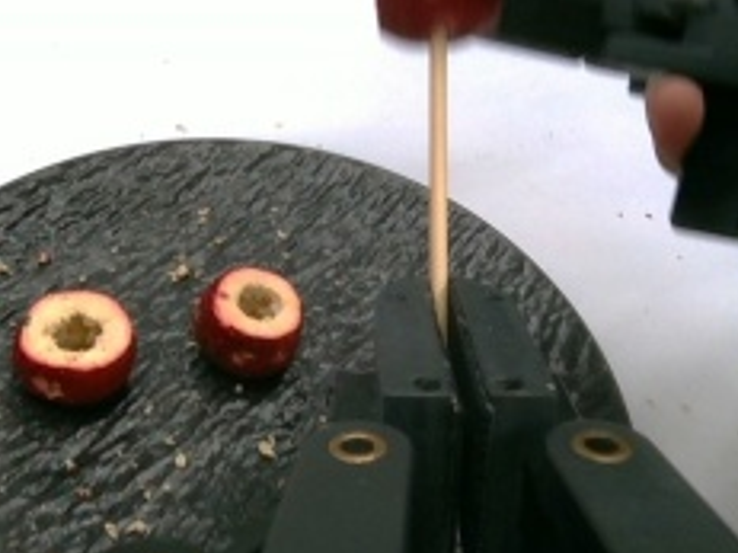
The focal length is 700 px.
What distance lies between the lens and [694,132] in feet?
0.475

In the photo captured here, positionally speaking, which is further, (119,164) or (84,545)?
(119,164)

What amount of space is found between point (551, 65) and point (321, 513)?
1.249ft

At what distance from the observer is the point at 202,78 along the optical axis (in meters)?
0.315

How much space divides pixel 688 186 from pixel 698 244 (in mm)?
178

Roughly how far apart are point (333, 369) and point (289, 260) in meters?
0.044

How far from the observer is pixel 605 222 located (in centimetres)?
30.5

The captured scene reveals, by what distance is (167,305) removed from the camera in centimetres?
20.8

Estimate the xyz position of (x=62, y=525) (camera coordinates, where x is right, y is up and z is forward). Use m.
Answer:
(-0.070, -0.057, 0.156)

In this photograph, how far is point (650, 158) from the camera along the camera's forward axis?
349 mm

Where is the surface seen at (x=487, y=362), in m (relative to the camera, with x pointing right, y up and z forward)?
(0.014, -0.010, 0.080)

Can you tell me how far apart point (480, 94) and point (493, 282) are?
0.159 metres

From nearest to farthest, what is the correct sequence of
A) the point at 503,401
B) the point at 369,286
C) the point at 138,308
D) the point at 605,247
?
the point at 503,401 < the point at 138,308 < the point at 369,286 < the point at 605,247

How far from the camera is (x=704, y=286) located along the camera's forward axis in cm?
28.7

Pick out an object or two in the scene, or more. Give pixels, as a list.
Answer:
- stick (436, 155)

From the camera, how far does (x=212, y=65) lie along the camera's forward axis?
32.4 cm

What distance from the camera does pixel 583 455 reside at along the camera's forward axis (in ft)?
0.221

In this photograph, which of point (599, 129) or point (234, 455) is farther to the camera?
point (599, 129)
